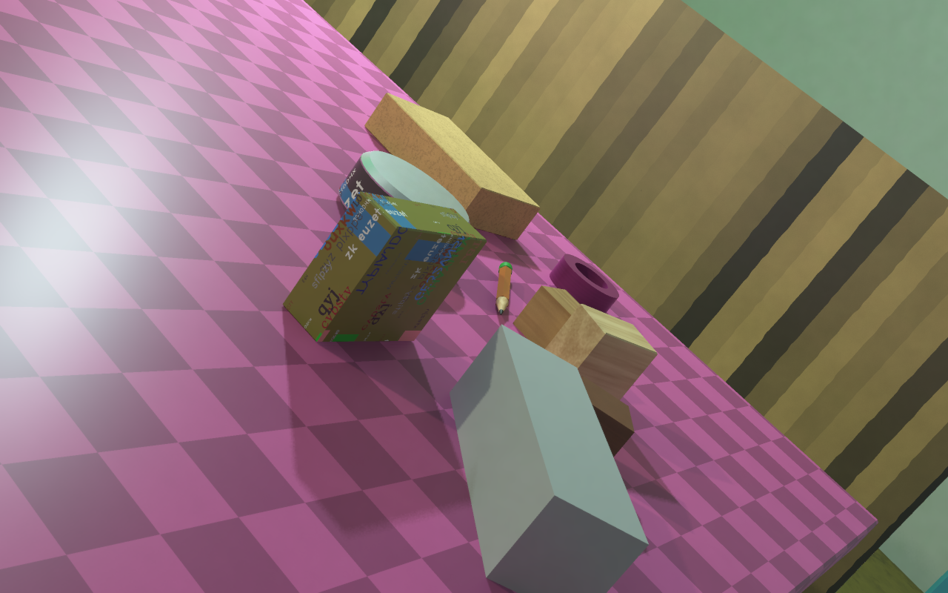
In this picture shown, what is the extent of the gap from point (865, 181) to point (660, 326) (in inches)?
13.00

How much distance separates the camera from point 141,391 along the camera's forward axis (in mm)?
420

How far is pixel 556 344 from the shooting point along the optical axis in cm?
70.0

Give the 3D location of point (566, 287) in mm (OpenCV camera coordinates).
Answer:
(71, -7, 875)

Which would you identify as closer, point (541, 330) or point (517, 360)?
point (517, 360)

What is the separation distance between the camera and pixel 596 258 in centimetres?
130.2

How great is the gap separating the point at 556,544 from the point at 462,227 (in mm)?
189

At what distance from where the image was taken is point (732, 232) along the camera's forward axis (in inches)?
48.23

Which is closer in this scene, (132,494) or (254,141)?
(132,494)

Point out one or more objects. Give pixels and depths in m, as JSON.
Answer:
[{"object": "block", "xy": [541, 473], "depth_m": 0.465}]

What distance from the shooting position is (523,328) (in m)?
0.739

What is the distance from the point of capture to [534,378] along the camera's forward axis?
0.541 metres

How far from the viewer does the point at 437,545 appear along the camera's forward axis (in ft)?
1.505

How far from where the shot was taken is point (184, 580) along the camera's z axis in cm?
35.1

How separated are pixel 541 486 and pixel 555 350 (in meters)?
0.245

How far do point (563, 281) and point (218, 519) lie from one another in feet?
1.713

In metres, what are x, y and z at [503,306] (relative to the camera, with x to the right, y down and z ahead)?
(0.019, 0.006, 0.737)

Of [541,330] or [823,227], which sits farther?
[823,227]
